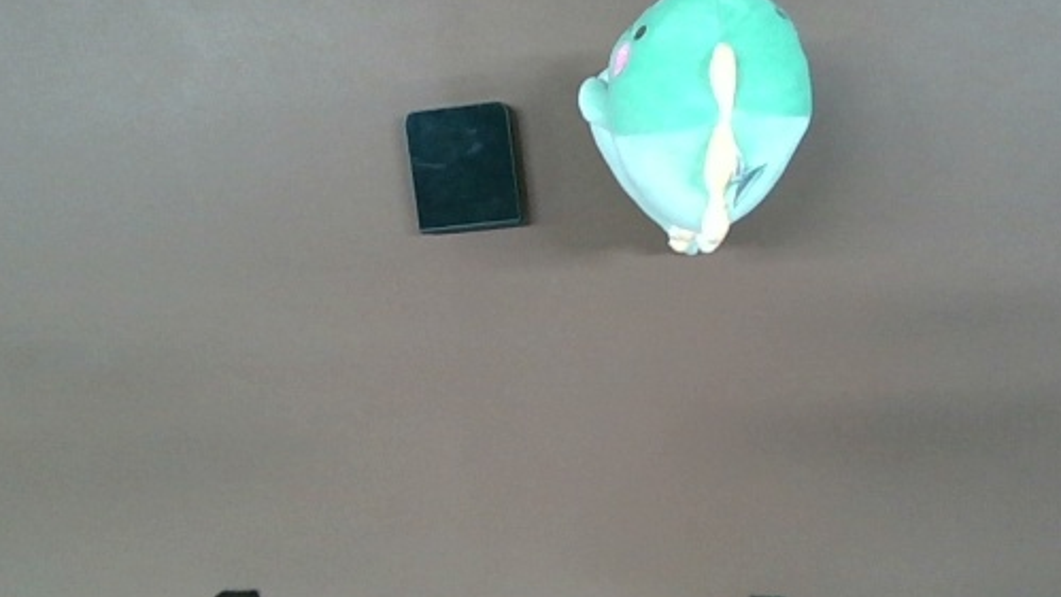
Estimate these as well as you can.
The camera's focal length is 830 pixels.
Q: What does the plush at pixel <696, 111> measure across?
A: Around 11.8 cm across.
